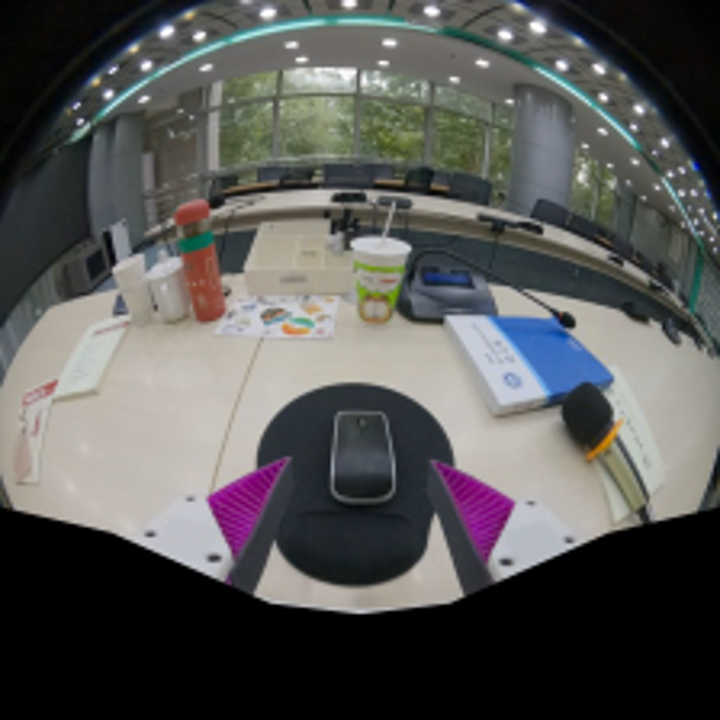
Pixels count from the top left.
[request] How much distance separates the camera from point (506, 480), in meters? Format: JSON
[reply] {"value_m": 0.260}
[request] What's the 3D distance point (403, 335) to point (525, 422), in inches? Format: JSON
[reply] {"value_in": 9.3}
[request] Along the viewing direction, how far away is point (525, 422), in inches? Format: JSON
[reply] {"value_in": 12.7}
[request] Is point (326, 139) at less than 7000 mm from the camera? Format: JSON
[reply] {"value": true}
